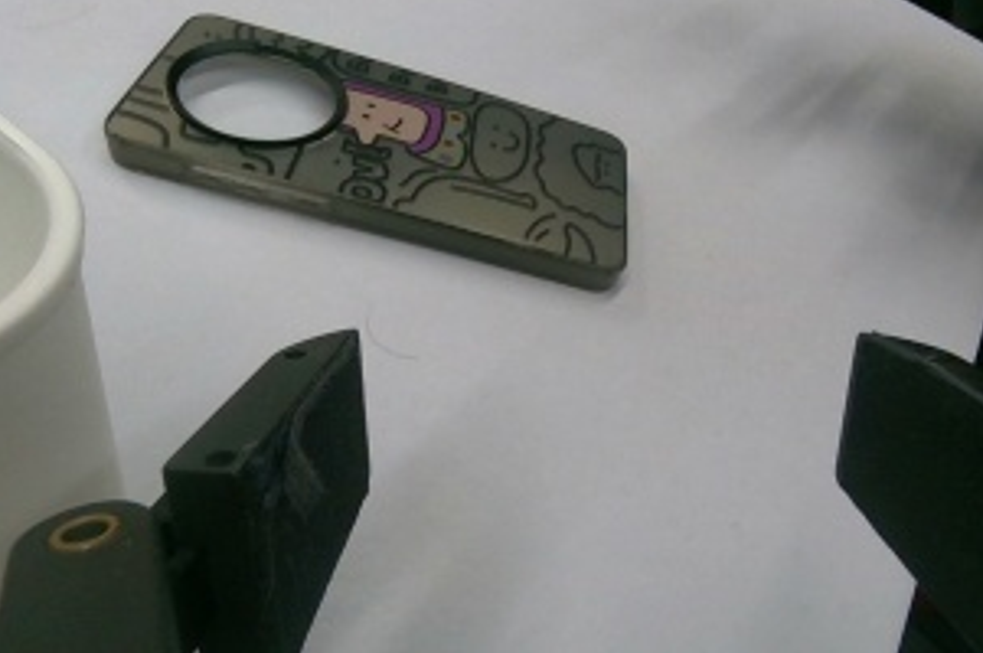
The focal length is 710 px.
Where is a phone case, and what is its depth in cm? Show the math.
Location: (442, 164)
Edges: (137, 82), (624, 211)
Apparent span = √((624 - 137)² + (211 - 82)²) = 504 px
True span ≈ 16.3 cm
Distance from the camera = focal length · true span / apparent span = 710 · 16.3 / 504 = 23.0 cm
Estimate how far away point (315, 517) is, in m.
0.084
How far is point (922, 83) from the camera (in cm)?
41.4
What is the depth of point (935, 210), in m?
0.334
